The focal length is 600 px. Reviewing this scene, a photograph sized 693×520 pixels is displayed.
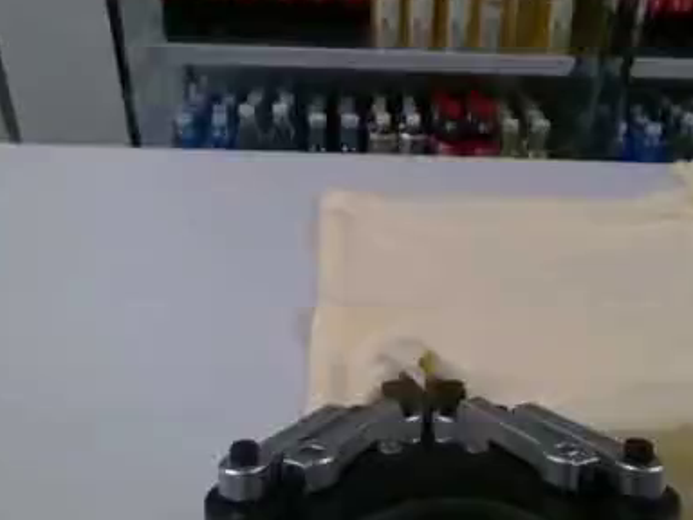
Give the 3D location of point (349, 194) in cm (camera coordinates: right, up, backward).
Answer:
(0.3, 5.4, -48.9)

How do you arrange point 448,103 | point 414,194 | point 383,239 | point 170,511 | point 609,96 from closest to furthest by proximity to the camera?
point 170,511 < point 383,239 < point 414,194 < point 609,96 < point 448,103

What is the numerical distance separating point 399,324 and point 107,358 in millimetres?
157

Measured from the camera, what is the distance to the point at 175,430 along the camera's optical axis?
279mm

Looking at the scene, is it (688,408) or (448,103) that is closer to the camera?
(688,408)

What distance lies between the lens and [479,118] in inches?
50.95

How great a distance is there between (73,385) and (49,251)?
140 mm

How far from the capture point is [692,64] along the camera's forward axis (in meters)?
1.203

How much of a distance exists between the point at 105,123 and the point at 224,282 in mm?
1743

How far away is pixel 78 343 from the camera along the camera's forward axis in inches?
12.92

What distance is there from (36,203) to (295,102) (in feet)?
3.210

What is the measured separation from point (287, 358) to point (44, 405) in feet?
0.382

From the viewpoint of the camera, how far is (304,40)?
1219 millimetres

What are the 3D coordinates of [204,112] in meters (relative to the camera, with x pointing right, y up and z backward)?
(-0.314, 0.329, -1.345)

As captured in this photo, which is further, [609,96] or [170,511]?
[609,96]

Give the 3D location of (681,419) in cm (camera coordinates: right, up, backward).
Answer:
(16.4, -7.8, -28.1)

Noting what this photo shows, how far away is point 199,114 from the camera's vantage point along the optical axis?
1.334m

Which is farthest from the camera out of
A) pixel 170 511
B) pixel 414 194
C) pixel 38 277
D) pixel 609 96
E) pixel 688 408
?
pixel 609 96

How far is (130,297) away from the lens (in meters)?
0.365

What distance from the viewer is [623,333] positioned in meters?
0.340

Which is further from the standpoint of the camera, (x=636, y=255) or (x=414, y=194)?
(x=414, y=194)

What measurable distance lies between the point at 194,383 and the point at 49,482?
7.4 cm

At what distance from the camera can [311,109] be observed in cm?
136.3
